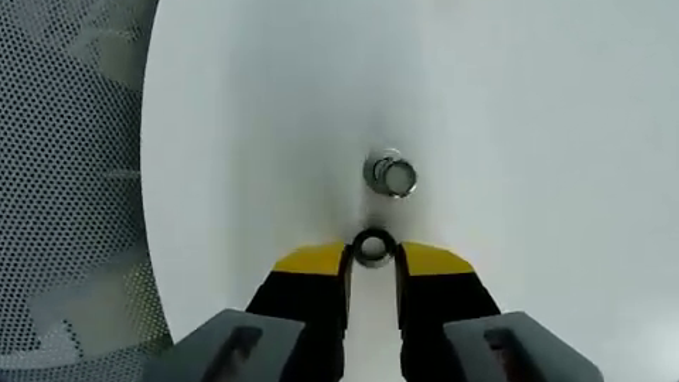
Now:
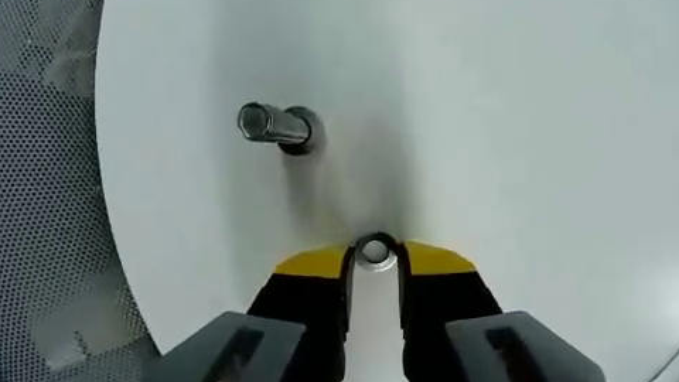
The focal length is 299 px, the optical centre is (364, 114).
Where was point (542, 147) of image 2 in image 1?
[584, 194]
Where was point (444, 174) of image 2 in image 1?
[503, 212]
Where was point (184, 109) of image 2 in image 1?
[253, 118]
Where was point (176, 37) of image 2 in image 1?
[249, 41]
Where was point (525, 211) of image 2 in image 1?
[562, 250]
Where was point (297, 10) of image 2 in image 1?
[385, 37]
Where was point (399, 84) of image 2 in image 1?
[475, 124]
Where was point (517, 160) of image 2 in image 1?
[563, 204]
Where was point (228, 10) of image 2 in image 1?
[311, 24]
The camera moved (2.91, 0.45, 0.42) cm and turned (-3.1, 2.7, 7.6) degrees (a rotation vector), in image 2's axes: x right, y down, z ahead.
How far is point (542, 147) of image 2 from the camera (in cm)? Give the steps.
In image 1: (584, 194)
Lens distortion: too large to triangulate
Depth by eye ≈ 12.6 cm
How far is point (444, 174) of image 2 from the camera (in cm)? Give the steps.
In image 1: (503, 212)
Lens distortion: too large to triangulate
Depth by eye ≈ 12.4 cm
